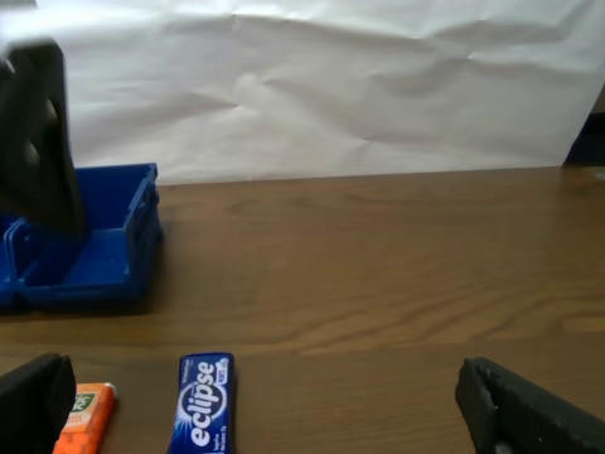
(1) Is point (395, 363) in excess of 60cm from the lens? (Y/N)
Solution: N
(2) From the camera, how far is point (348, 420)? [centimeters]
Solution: 27.7
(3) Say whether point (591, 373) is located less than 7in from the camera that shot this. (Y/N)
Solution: N
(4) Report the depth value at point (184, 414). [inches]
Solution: 9.7
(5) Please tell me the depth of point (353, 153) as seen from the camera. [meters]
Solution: 0.622
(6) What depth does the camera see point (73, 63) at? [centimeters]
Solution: 49.7
